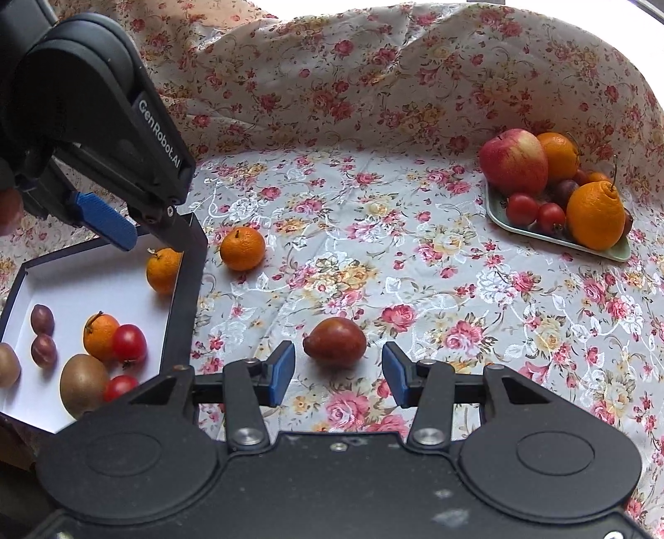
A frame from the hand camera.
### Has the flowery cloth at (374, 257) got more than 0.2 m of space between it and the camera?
Yes.

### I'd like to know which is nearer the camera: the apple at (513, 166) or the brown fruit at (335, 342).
brown fruit

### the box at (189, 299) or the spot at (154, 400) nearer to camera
spot at (154, 400)

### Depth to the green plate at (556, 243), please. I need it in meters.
0.250

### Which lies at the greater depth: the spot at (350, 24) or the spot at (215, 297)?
spot at (350, 24)

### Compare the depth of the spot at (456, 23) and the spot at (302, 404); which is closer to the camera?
spot at (302, 404)

